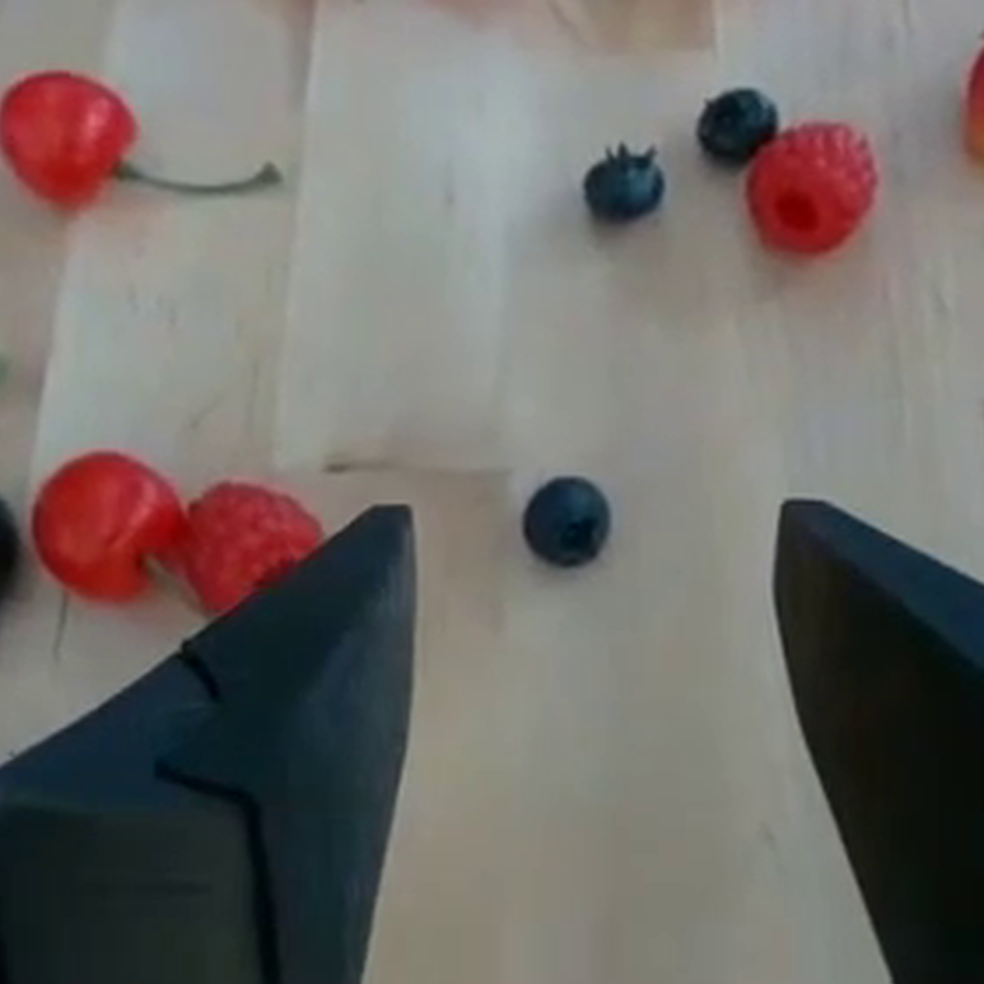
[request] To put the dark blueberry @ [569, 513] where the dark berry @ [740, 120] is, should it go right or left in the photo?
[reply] Right
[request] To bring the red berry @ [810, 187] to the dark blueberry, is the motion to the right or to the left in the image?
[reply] Left
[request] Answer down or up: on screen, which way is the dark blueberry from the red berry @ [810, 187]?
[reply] Down
